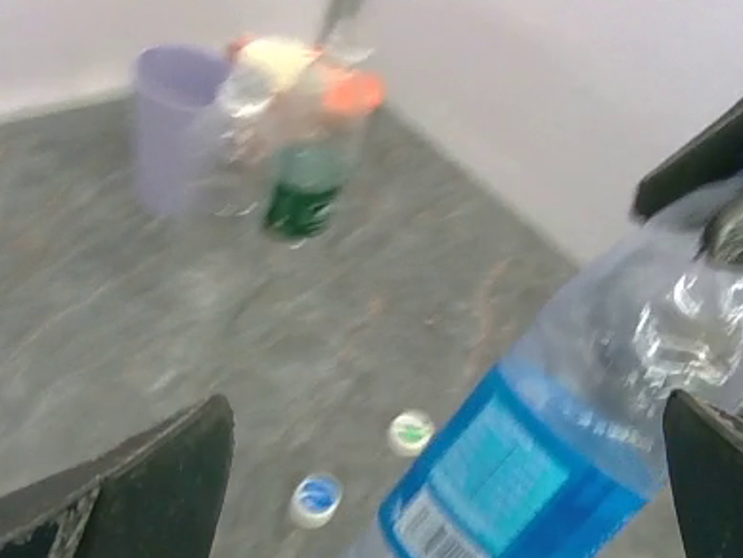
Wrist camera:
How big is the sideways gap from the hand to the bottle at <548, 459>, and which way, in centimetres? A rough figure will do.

3 centimetres right

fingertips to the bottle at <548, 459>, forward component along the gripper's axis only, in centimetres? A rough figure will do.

2 centimetres

